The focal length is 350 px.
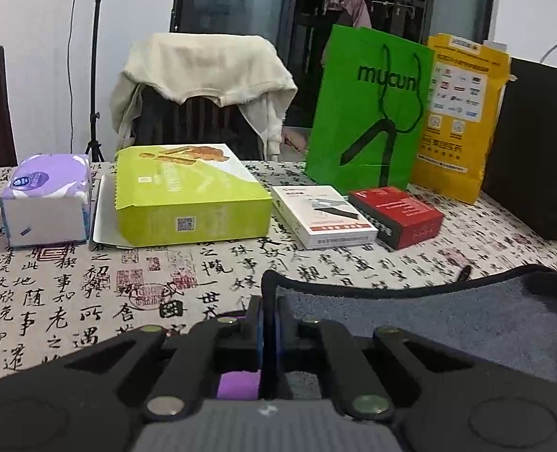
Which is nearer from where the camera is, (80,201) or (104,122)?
(80,201)

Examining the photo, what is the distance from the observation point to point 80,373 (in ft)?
0.207

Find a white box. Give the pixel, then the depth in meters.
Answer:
[323, 217], 0.430 meters

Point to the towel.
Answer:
[436,327]

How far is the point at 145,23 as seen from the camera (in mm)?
1435

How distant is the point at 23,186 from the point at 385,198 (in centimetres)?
46.2

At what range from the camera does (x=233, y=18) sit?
68.62 inches

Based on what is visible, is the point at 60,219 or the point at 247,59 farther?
the point at 247,59

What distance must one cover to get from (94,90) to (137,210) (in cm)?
137.1

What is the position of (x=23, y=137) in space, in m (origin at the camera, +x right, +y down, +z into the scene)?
(-0.926, -0.316, 0.995)

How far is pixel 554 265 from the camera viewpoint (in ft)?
1.477

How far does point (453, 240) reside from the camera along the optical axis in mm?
476

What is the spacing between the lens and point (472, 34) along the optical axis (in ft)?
7.137

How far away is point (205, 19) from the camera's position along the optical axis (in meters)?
1.693

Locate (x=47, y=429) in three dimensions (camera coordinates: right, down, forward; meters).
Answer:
(-0.040, 0.036, 0.043)

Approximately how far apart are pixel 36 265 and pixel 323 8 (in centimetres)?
322.4

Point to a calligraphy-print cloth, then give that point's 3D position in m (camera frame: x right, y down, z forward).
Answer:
[84,294], at (-0.174, 0.063, 0.278)

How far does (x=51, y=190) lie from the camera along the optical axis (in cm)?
30.3

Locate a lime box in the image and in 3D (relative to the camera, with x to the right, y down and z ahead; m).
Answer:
[187, 196], at (-0.096, -0.031, 0.362)

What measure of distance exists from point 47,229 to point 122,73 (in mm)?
948

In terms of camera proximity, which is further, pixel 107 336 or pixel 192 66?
pixel 192 66
